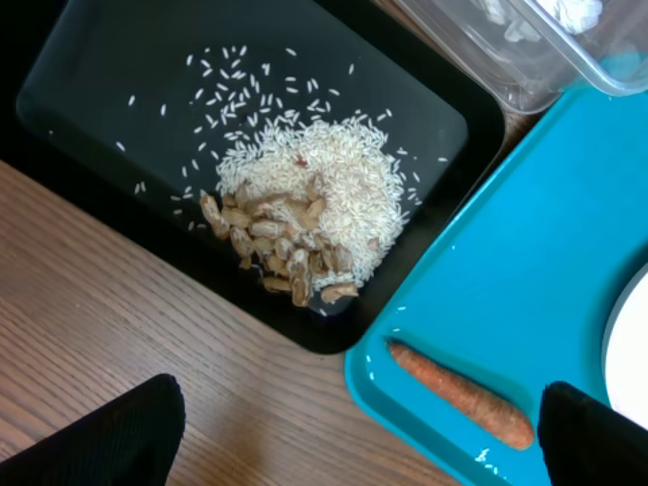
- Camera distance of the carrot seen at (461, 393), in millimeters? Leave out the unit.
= 297
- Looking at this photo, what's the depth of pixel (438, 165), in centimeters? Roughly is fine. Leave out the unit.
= 28
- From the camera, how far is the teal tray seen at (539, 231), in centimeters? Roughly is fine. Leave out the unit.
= 29
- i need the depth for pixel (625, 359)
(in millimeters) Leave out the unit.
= 301
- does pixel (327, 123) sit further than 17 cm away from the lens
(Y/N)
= Y
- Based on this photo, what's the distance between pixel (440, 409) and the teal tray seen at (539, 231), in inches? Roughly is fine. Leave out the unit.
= 6
